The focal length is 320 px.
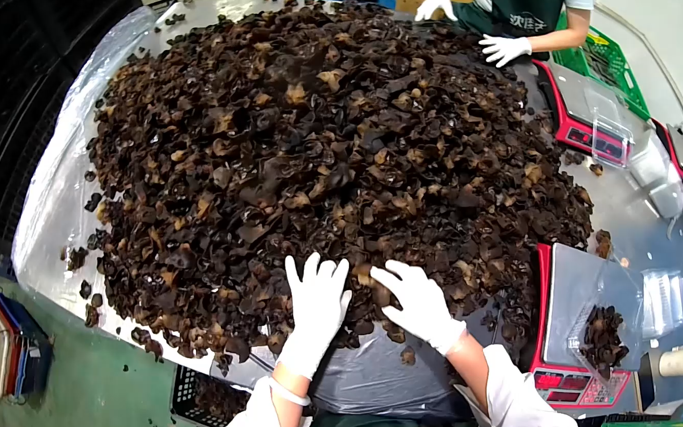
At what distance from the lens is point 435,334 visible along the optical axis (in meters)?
0.42

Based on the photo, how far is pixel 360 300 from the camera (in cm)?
51.0

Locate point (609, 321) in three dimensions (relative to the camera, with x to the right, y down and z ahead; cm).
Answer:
(47.4, 18.0, 38.5)

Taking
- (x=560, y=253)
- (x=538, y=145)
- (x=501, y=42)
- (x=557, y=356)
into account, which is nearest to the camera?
(x=557, y=356)

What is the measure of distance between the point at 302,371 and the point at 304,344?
39 millimetres

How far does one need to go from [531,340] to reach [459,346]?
0.23m

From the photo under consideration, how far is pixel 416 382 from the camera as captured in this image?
1.569 feet

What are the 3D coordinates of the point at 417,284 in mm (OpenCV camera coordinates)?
(119, 111, 476)

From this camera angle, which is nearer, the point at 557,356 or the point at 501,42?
the point at 557,356

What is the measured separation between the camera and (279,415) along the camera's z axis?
333 mm

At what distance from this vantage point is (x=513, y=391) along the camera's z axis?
1.028ft

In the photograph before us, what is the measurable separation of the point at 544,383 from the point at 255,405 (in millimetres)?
489

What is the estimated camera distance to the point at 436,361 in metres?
0.49

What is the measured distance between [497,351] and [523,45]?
912 mm

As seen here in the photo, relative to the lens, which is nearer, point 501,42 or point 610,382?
point 610,382

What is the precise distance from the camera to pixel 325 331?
416 mm

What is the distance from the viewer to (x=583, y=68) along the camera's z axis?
93.7 cm

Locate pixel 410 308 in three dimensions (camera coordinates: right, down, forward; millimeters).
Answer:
(104, 144, 456)

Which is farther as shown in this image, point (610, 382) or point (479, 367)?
point (610, 382)

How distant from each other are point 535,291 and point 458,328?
0.25 meters

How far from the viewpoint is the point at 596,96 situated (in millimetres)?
649

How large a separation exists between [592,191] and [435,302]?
2.007 ft

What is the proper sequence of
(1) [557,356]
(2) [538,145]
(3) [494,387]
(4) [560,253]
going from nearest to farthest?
1. (3) [494,387]
2. (1) [557,356]
3. (4) [560,253]
4. (2) [538,145]
